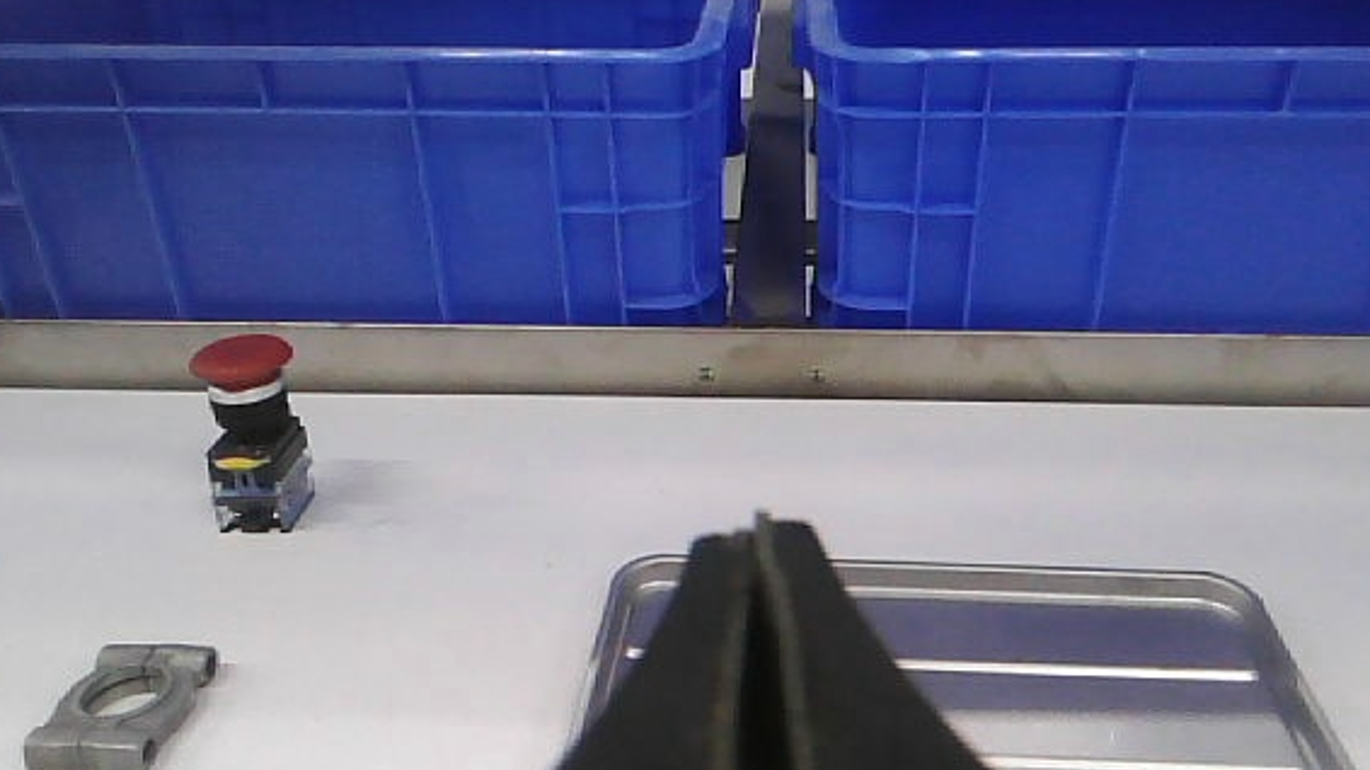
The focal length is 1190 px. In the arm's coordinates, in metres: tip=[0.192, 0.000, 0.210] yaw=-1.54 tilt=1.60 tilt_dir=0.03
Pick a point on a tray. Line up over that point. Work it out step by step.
Tray: at (1136, 700)
Spot straight below the gripper: below the image
Error right in the image: about 0.127 m
Error up in the image: about 0.230 m
Image right, in the arm's axes = (cos(yaw), sin(yaw)) = (cos(-1.54), sin(-1.54)) = (0.031, -1.000)
Image up, in the arm's axes = (-sin(yaw), cos(yaw)) = (1.000, 0.031)
Move = error right * image right + error up * image up = 0.127 * (0.031, -1.000) + 0.230 * (1.000, 0.031) = (0.234, -0.120) m
Goal = tip + move = (0.192, 0.000) + (0.234, -0.120) = (0.426, -0.120) m
Distance to move = sqrt(0.234^2 + (-0.120)^2) = 0.263 m
Lined up before the move (within 0.02 m)? 0.263 >= 0.02, so no
